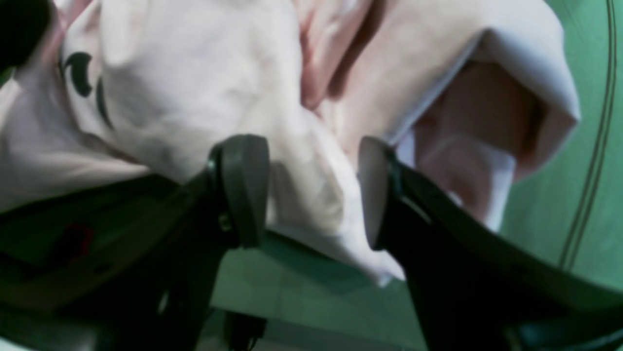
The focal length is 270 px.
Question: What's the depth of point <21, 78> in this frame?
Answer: Roughly 16.7 centimetres

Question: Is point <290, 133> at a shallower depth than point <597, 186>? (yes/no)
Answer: Yes

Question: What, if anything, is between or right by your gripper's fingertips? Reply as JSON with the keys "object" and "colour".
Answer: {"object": "crumpled fabric", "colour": "pale pink"}

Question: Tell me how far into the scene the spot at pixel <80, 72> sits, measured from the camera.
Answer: Roughly 17.6 centimetres

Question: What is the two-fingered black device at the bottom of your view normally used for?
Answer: It is normally used for gripping and picking up objects.

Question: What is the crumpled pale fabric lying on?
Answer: It is lying on a green surface.

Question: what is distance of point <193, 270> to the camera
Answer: Roughly 7.5 centimetres

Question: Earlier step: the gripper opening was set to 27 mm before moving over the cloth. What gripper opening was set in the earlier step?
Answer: 27 mm

